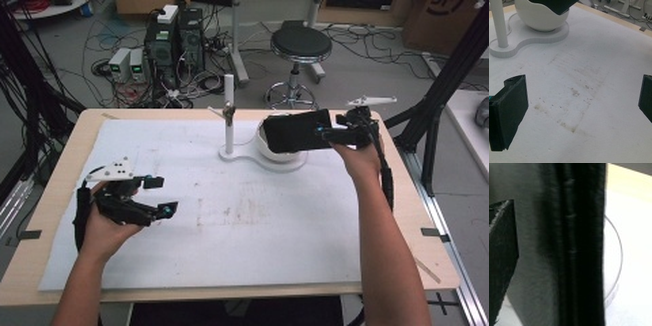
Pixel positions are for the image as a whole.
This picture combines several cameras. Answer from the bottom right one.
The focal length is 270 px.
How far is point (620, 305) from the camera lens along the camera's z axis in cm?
25.7

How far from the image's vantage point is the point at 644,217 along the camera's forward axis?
1.058 ft

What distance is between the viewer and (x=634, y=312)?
0.25 metres

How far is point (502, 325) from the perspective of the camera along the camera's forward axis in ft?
0.78

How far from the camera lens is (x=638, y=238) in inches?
11.95

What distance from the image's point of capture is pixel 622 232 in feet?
1.01

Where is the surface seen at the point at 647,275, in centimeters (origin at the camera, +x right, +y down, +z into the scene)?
(7.8, 3.1, 27.5)

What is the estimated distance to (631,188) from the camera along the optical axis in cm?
36.6

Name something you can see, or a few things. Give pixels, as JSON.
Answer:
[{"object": "upright black folded pouch", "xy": [562, 240]}]

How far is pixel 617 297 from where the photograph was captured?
0.26 metres
